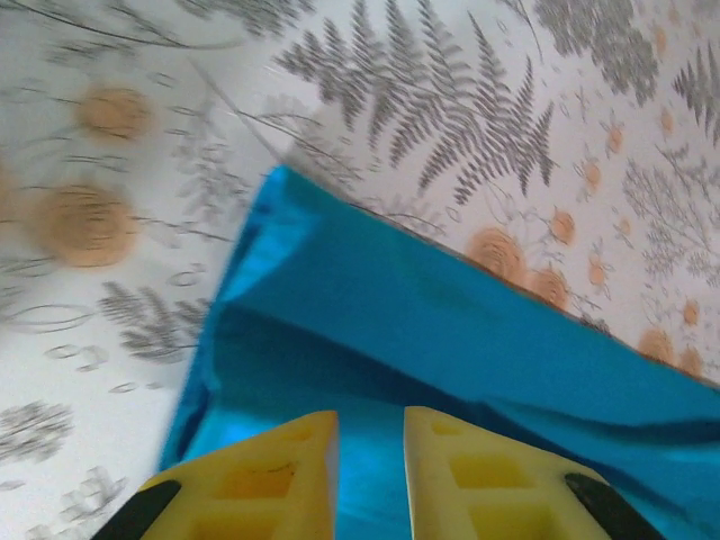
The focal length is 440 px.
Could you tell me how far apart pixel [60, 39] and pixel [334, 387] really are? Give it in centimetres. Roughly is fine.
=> approximately 15 cm
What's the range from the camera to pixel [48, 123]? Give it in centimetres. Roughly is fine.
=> approximately 14 cm
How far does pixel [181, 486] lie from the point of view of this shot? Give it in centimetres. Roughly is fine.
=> approximately 6 cm
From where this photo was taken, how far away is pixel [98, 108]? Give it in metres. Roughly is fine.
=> approximately 0.14 m
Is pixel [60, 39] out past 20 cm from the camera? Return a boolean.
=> false
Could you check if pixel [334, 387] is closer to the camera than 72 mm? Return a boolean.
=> false
